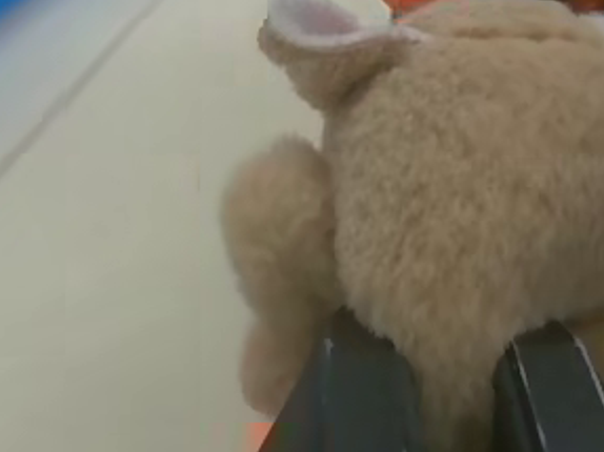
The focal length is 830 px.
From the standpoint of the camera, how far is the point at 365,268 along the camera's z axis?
81 millimetres

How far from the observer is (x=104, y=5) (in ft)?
1.473

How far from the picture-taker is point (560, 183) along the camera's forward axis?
0.271ft

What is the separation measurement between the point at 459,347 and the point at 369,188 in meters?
0.019

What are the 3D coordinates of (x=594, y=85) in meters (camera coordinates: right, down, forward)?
(0.031, -0.015, 0.088)

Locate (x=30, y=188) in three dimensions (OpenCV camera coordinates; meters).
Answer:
(-0.106, -0.015, 0.329)

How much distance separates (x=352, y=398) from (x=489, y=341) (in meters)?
0.016

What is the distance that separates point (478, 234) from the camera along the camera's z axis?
3.11 inches

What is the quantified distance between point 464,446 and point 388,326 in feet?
0.043

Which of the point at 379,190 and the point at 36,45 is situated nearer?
the point at 379,190

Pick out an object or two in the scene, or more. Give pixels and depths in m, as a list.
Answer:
- plush charm (504, 169): 0.082 m

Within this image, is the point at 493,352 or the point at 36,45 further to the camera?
the point at 36,45

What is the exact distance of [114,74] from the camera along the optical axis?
0.395 metres

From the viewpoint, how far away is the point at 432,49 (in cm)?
9.2

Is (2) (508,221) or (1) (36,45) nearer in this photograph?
(2) (508,221)

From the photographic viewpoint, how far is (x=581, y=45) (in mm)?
92

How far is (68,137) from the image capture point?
0.356 m
